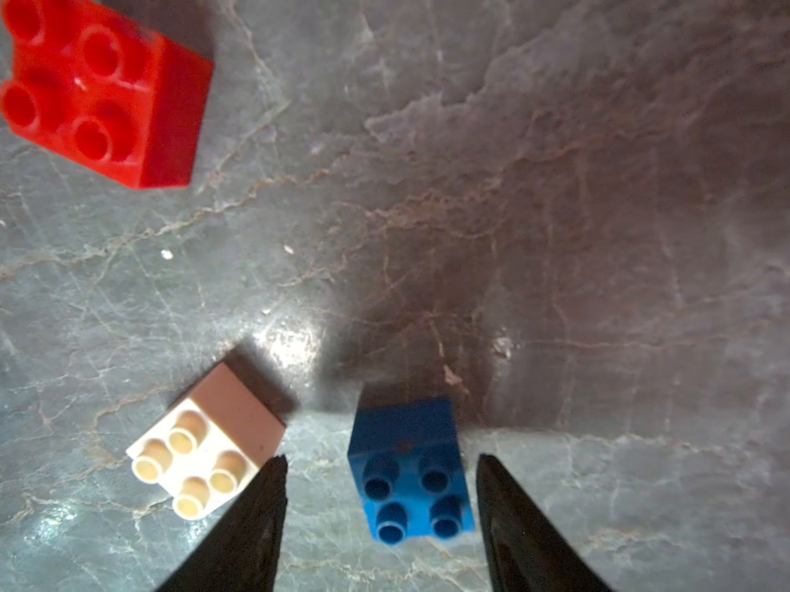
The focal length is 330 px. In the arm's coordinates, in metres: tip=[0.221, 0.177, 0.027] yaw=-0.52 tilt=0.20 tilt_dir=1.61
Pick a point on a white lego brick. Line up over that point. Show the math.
White lego brick: pixel (219, 410)
Going straight down, the gripper lands at: (379, 480)
Error right in the picture ≈ -0.050 m
Error up in the picture ≈ 0.014 m
Picture right, in the arm's axes = (cos(yaw), sin(yaw)) = (cos(-0.52), sin(-0.52)) = (0.868, -0.497)
Picture up, in the arm's axes = (-sin(yaw), cos(yaw)) = (0.497, 0.868)
Move = error right × picture right + error up × picture up = -0.050 × (0.868, -0.497) + 0.014 × (0.497, 0.868) = (-0.036, 0.037) m
Goal = tip + move = (0.221, 0.177) + (-0.036, 0.037) = (0.185, 0.214) m
Length of the move = √((-0.036)² + 0.037²) = 0.052 m
Lined up before moving (within 0.02 m)? 0.052 ≥ 0.02, so no
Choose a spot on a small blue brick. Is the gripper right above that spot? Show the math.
Small blue brick: pixel (404, 455)
Going straight down, the gripper lands at: (379, 480)
Error right in the picture ≈ 0.007 m
Error up in the picture ≈ 0.008 m
Picture right, in the arm's axes = (cos(yaw), sin(yaw)) = (cos(-0.52), sin(-0.52)) = (0.868, -0.497)
Picture up, in the arm's axes = (-sin(yaw), cos(yaw)) = (0.497, 0.868)
Move = error right × picture right + error up × picture up = 0.007 × (0.868, -0.497) + 0.008 × (0.497, 0.868) = (0.010, 0.003) m
Goal = tip + move = (0.221, 0.177) + (0.010, 0.003) = (0.231, 0.180) m
Length of the move = √(0.010² + 0.003²) = 0.010 m
Lined up (within 0.02 m)? 0.010 < 0.02, so yes
